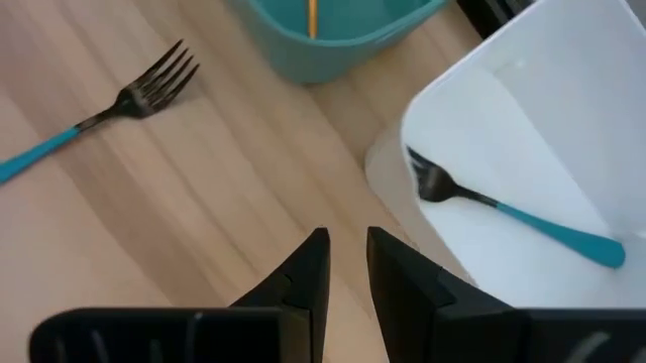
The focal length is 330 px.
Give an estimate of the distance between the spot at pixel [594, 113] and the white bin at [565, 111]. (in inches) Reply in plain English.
The straight-line distance between the spot at pixel [594, 113] and the white bin at [565, 111] is 0.6 in.
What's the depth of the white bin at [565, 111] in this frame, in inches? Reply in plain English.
The white bin at [565, 111] sits 8.2 in from the camera.
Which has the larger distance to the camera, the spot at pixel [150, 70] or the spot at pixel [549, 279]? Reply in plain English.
Between the spot at pixel [150, 70] and the spot at pixel [549, 279], the object deeper in the scene is the spot at pixel [549, 279].
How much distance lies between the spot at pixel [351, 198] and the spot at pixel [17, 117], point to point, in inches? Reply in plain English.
Measured point to point, the spot at pixel [351, 198] and the spot at pixel [17, 117] are 7.8 in apart.
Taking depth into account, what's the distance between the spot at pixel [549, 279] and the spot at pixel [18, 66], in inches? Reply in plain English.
The real-world distance between the spot at pixel [549, 279] and the spot at pixel [18, 66] is approximately 14.1 in.
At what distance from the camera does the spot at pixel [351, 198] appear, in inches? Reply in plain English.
The camera is separated from the spot at pixel [351, 198] by 8.3 in.
